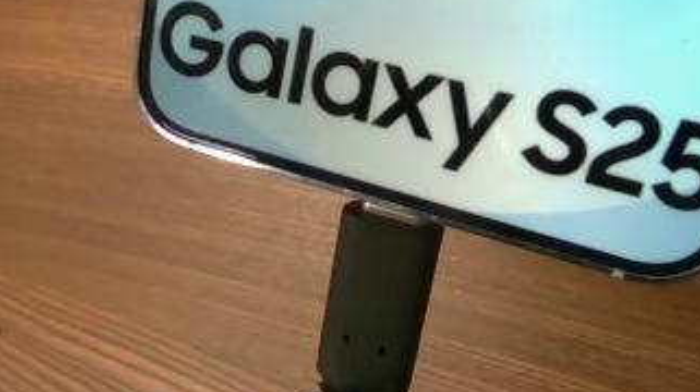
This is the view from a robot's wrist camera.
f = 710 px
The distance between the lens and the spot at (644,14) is 0.07 metres.
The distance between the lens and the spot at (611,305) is 0.27 metres.
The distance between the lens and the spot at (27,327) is 0.42 metres.
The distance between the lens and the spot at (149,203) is 0.38 metres.
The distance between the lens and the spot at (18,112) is 0.45 metres.
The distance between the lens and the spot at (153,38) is 0.08 metres.
